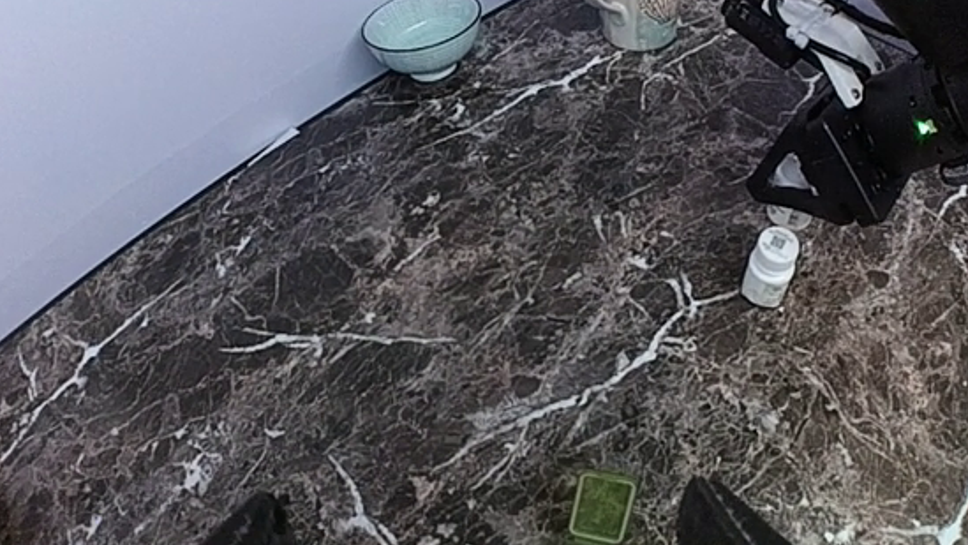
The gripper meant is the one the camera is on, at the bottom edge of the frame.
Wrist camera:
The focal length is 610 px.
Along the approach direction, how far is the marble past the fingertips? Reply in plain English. Looks like 27.3 centimetres.
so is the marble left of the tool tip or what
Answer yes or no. Yes
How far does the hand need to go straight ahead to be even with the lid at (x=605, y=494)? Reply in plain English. Roughly 11.7 centimetres.
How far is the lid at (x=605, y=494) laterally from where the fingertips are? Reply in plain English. Close to 5.8 centimetres to the right.
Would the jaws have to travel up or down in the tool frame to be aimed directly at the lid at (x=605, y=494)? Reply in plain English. The gripper should go down.
